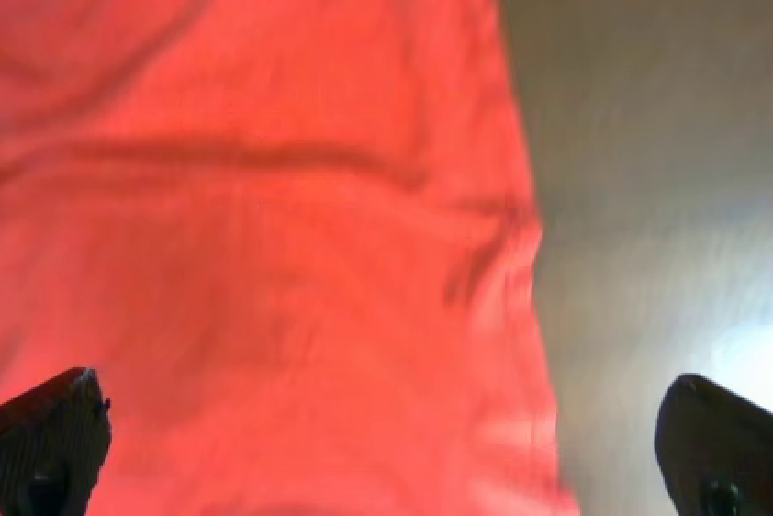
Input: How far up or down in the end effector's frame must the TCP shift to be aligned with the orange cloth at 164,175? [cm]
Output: Down: 8.2 cm.
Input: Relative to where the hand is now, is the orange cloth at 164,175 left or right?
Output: Left.
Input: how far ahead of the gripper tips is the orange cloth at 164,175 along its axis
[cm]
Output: Approximately 27.5 cm.
